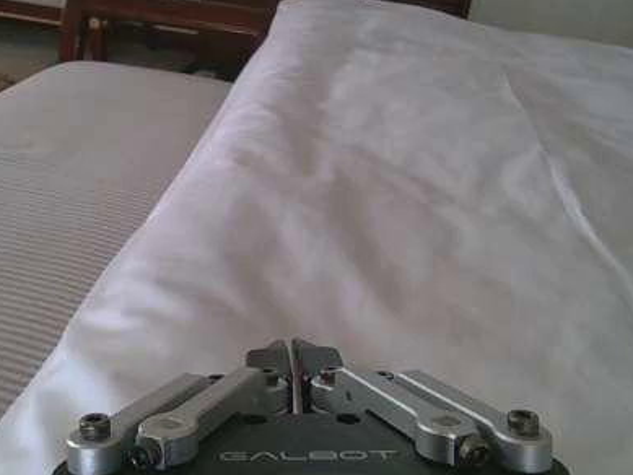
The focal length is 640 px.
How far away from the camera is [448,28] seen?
1.172 meters

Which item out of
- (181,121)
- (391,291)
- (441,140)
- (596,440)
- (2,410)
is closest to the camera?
(596,440)

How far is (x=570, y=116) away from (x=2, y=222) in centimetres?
66.1

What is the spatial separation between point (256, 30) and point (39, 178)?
684 mm

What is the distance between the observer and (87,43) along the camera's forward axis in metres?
1.390

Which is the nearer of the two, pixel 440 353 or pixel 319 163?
pixel 440 353

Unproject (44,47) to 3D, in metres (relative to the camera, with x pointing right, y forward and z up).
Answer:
(-1.273, 2.871, 0.890)

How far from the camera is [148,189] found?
0.826 metres

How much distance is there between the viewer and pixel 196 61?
2.837m

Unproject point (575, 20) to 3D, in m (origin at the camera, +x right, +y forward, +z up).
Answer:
(1.226, 3.137, 1.037)

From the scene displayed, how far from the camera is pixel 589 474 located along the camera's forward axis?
0.922ft

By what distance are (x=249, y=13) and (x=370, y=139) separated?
83.7 centimetres

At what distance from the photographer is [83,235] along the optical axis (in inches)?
27.62

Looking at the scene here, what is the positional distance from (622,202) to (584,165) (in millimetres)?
68

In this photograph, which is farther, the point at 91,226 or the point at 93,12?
the point at 93,12

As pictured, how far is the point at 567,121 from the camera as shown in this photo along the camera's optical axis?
73.3 cm

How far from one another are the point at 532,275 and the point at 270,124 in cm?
30.4

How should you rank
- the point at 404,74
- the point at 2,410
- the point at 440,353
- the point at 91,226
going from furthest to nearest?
the point at 404,74
the point at 91,226
the point at 2,410
the point at 440,353

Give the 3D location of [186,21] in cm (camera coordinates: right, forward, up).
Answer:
(-27.6, 132.8, 45.8)

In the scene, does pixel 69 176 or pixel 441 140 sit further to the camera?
pixel 69 176

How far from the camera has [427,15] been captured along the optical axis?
1.261 metres

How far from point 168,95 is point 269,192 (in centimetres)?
79.9

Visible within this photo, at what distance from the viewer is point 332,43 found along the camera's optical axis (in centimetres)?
96.6
